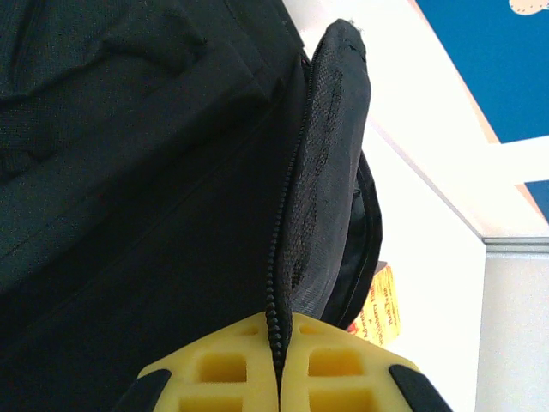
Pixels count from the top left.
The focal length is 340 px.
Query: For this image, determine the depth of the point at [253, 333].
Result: 7.9 cm
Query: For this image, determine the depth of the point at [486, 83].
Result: 42.2 cm
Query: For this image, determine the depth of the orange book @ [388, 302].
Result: 43.2 cm
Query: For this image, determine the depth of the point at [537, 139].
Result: 48.4 cm
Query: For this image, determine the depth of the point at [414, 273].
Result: 56.2 cm
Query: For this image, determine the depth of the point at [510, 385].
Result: 69.9 cm
